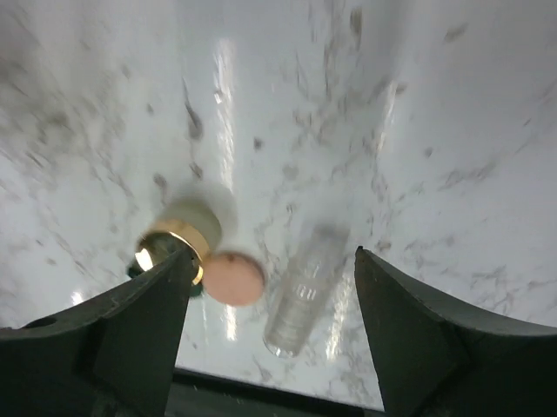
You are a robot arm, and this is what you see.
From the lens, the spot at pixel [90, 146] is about 280 mm away.
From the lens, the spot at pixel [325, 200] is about 264 mm away.
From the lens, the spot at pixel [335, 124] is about 234 mm away.
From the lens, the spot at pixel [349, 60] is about 213 mm away.
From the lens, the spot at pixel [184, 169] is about 274 mm away.
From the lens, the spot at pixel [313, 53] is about 214 mm away.
